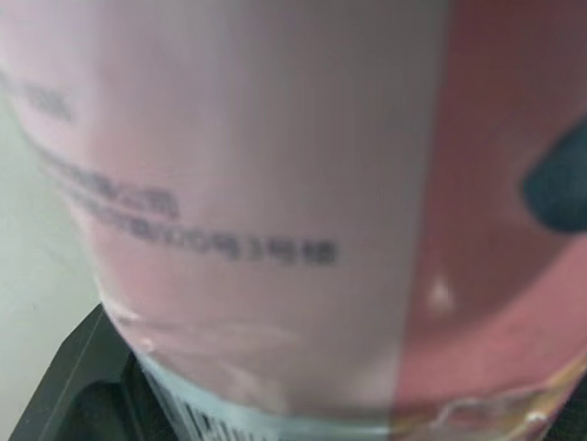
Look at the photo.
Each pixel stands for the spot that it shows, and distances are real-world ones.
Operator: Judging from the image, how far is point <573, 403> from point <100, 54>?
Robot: 7.2cm.
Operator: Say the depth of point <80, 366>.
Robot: 6.1cm.
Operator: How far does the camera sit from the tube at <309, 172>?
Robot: 4.4cm.
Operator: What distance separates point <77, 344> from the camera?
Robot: 6.4cm.
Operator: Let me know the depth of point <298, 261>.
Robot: 4.8cm.
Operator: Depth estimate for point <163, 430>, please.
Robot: 6.7cm.
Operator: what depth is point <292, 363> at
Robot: 5.4cm.
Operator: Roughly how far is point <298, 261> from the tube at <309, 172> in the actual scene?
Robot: 1.0cm.
